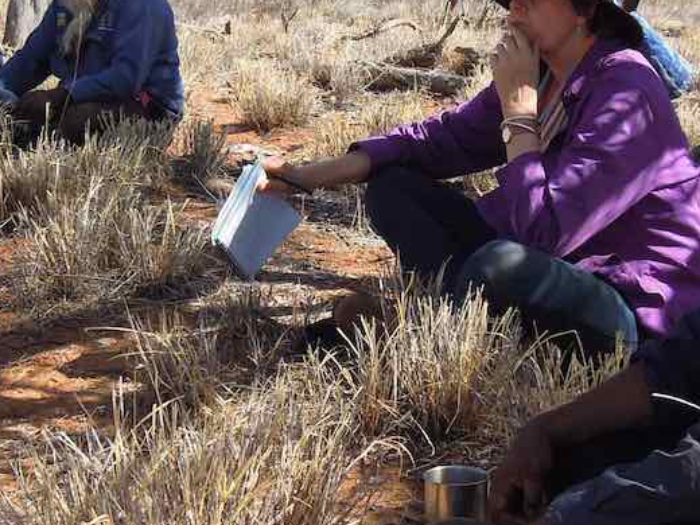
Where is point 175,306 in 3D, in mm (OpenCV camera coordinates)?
(-629, 156, 5252)

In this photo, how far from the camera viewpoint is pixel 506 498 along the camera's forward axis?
315cm

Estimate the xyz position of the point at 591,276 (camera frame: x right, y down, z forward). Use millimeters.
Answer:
(692, 39, 4153)

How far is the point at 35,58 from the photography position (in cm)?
784

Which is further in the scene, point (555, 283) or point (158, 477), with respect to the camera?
point (555, 283)

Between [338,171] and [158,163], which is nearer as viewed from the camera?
[338,171]

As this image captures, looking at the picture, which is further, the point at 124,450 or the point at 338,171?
the point at 338,171

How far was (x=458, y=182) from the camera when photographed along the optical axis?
7.54m

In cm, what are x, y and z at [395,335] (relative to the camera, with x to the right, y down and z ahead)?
(12, 20, 402)

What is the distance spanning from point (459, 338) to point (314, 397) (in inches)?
19.6

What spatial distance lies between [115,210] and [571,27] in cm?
232

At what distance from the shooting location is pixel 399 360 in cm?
400

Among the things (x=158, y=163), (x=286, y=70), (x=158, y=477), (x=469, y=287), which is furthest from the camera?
(x=286, y=70)

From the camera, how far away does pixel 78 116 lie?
743cm

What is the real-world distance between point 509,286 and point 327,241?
2415mm

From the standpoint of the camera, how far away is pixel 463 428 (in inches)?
159

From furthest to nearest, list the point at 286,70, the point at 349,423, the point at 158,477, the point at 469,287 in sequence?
the point at 286,70, the point at 469,287, the point at 349,423, the point at 158,477

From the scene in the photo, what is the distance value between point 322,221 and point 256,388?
10.6ft

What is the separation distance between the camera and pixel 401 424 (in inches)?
158

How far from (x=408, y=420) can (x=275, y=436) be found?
2.53 ft

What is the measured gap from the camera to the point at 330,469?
10.6 feet

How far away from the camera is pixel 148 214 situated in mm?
5767

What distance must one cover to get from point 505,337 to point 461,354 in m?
0.16
